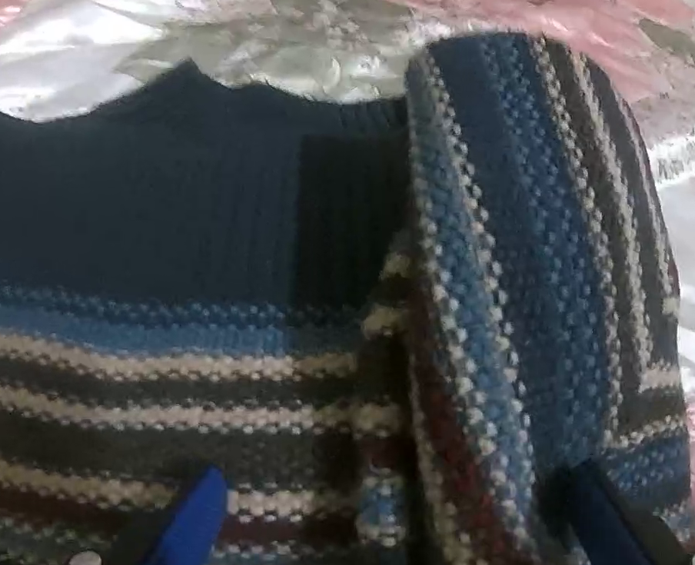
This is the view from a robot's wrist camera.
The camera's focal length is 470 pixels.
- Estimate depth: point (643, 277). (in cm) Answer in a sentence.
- In this image, the depth of point (643, 277) is roughly 12.0 cm.
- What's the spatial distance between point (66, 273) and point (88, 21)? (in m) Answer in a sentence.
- A string stretched from point (66, 273) to point (88, 21) would measure 0.172 m.
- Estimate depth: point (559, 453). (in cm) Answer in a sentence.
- The estimated depth of point (559, 453) from the camera is 9.9 cm.
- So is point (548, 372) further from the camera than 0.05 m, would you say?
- Yes
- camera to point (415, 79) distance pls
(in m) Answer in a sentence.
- The depth of point (415, 79) is 0.139 m.
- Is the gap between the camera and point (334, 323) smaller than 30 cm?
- Yes
